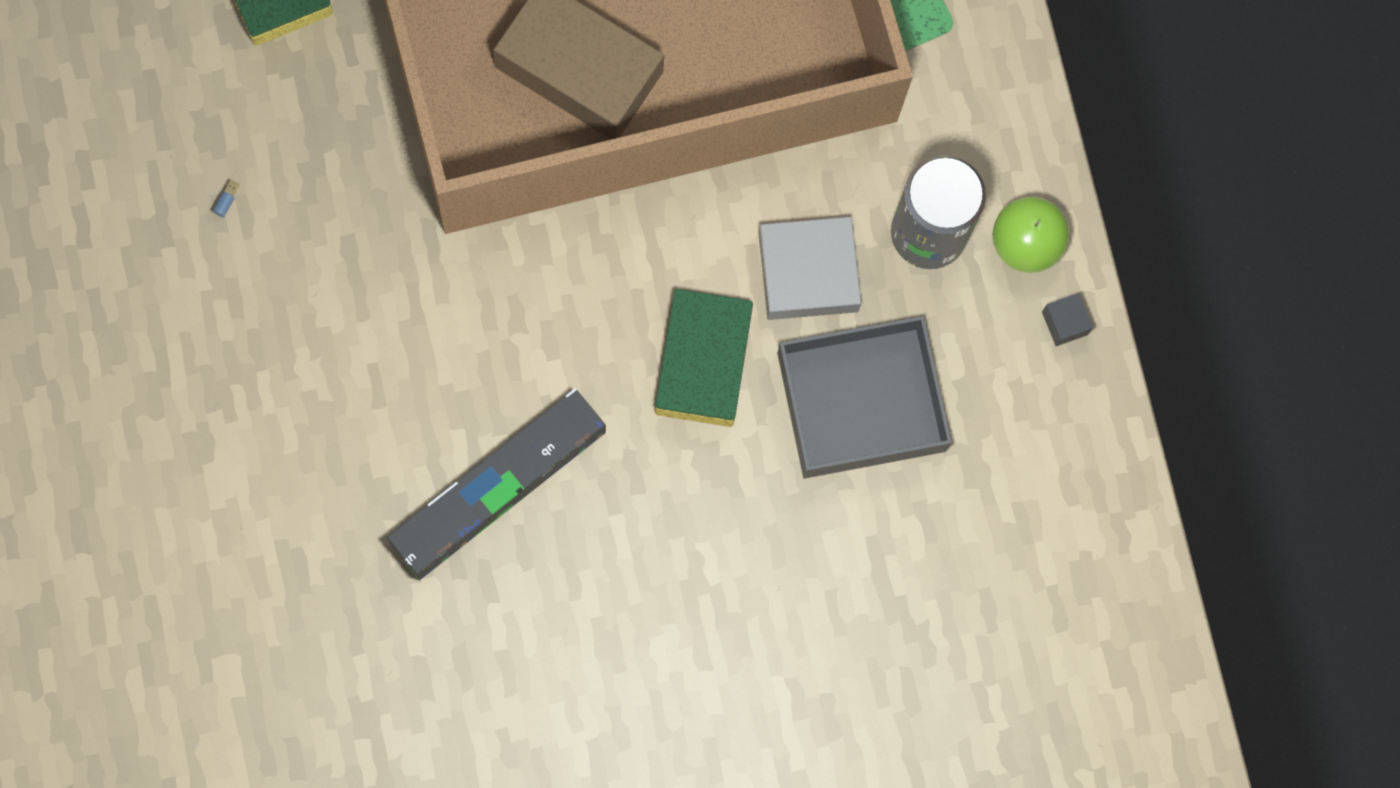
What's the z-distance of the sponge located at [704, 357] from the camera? ~2.31 metres
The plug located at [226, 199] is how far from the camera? ~2.34 metres
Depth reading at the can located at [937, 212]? ~2.25 metres
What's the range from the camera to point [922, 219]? ~2.25 metres
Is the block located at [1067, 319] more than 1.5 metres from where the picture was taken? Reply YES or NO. YES
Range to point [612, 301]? ~2.35 metres
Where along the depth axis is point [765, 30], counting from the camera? ~2.40 metres
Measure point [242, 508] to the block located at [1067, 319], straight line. ~0.71 metres
